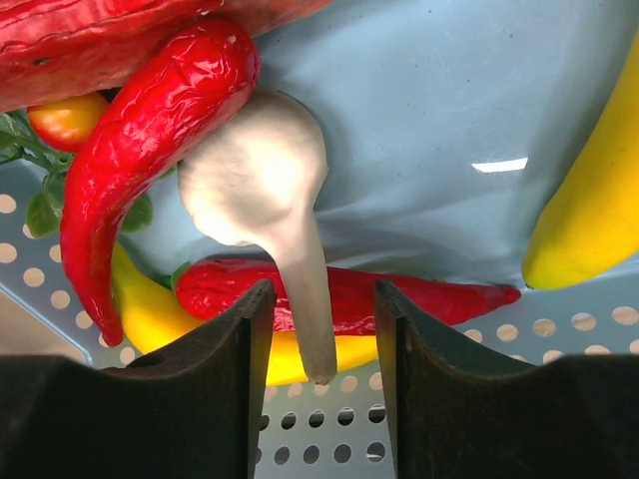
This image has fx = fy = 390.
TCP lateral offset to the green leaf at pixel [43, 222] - 10.9 centimeters to the left
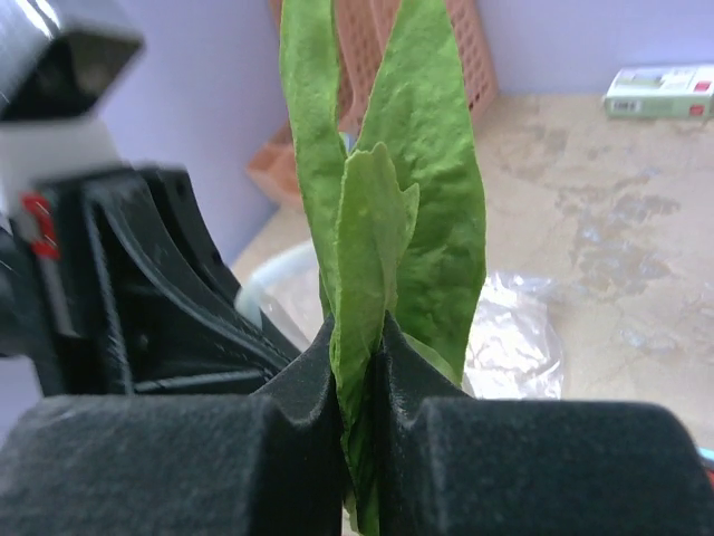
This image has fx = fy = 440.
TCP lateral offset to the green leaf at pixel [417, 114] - 1.9 centimeters to the right
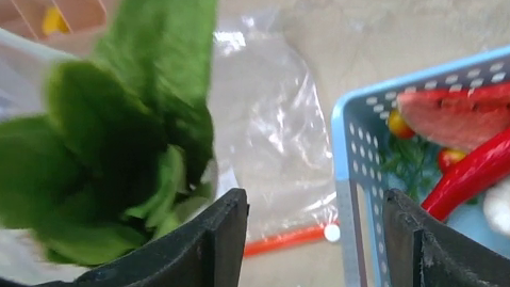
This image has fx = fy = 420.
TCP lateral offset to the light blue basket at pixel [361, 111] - 3.5 centimeters to the right
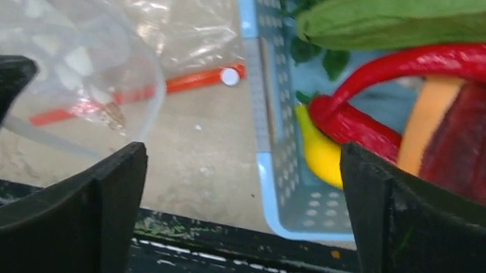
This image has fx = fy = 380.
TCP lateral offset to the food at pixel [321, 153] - 6.2 centimeters to the right
